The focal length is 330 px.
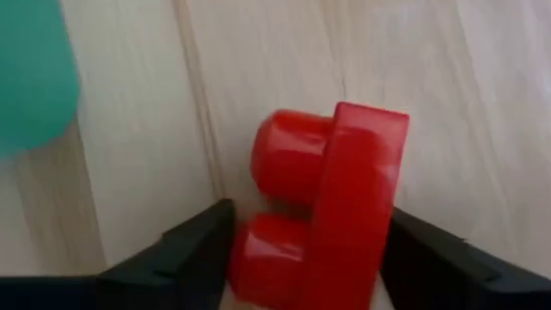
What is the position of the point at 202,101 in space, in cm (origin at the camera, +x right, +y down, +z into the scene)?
(-2.5, -1.8, 11.2)

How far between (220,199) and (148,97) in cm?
4.3

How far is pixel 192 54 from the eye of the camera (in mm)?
113

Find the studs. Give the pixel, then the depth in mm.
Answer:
(254, 259), 81 mm

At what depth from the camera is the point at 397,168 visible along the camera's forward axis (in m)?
0.076

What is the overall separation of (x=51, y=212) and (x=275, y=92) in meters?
0.087

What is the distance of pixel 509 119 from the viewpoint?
110mm

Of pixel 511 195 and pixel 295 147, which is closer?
pixel 295 147

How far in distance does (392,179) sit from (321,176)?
0.016 metres

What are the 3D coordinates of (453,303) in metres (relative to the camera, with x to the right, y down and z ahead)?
(0.035, 0.030, 0.065)

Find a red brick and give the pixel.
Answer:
[338,214]

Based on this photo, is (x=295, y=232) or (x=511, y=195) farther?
(x=511, y=195)

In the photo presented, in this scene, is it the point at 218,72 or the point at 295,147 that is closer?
the point at 295,147

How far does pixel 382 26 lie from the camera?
0.112 m

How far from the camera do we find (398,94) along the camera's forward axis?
4.37 inches

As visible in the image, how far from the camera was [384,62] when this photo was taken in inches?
4.39

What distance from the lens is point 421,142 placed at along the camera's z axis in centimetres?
11.0

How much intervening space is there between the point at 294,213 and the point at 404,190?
3.8 cm

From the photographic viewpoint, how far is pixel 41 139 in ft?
0.352
